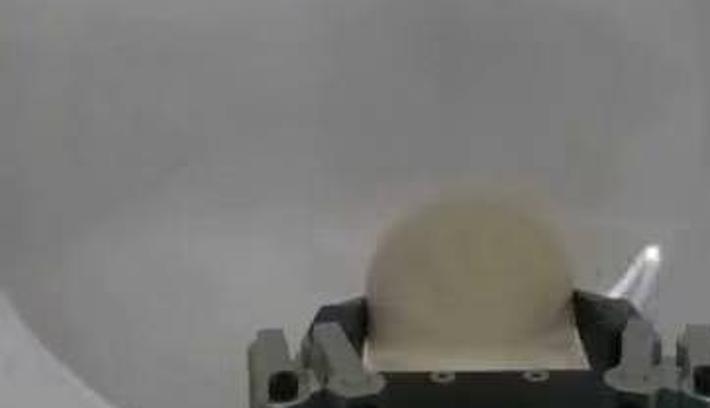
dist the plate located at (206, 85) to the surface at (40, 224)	8.3 centimetres
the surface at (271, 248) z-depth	28.9 centimetres
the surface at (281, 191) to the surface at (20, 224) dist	9.8 centimetres
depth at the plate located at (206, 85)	27.5 centimetres
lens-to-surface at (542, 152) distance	29.7 centimetres
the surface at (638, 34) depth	28.4 centimetres
